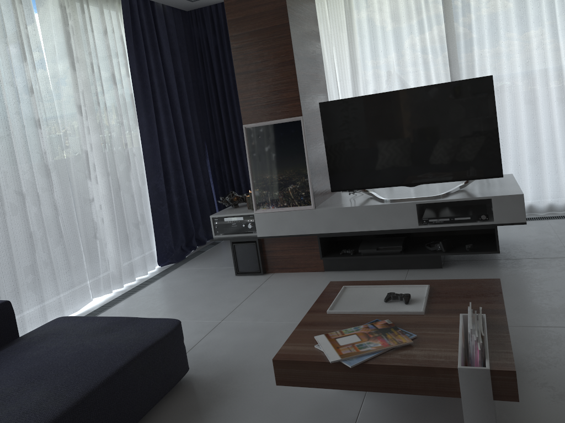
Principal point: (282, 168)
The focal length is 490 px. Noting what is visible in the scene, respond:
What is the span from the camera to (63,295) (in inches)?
139

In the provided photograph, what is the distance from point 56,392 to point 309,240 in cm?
224

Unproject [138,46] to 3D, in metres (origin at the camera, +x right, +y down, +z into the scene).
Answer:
(-1.36, -1.14, 4.58)

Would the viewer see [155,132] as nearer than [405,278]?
No

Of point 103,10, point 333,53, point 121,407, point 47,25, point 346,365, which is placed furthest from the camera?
point 333,53

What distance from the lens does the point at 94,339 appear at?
226 cm

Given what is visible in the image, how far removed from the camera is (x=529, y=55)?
4.32 metres

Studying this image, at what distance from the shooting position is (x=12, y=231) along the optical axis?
10.6ft

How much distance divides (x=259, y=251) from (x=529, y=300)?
6.37ft

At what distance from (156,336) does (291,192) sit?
1715 millimetres

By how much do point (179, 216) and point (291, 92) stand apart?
2.04m

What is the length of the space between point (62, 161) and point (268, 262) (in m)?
1.75

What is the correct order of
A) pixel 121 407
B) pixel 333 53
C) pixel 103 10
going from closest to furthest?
1. pixel 121 407
2. pixel 103 10
3. pixel 333 53

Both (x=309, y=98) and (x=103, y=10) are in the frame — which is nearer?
(x=309, y=98)

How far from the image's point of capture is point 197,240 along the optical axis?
523 centimetres

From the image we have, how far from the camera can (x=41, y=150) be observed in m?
3.43

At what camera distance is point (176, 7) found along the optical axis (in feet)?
17.1

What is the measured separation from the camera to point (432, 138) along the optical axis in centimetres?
347

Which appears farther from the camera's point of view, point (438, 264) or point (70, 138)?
point (70, 138)

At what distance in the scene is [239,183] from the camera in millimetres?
5523

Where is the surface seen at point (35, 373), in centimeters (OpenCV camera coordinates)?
(-99, 82, 195)

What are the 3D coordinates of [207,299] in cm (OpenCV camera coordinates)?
(-54, 95, 351)

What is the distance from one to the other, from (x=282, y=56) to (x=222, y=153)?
2.13m
